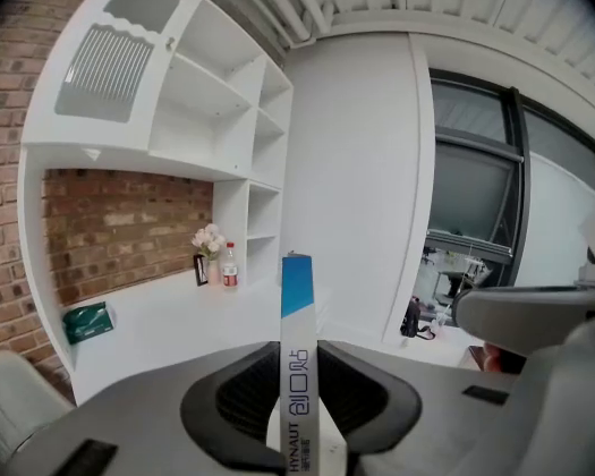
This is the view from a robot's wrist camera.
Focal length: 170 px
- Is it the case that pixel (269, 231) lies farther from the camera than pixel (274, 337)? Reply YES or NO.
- YES
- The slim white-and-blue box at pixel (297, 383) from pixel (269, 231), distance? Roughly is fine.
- 37 in
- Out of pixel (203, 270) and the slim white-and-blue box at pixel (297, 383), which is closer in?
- the slim white-and-blue box at pixel (297, 383)
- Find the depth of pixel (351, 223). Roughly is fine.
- 44 in
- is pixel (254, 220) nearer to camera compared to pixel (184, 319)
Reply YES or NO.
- NO
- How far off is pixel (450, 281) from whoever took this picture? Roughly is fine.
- 46 in
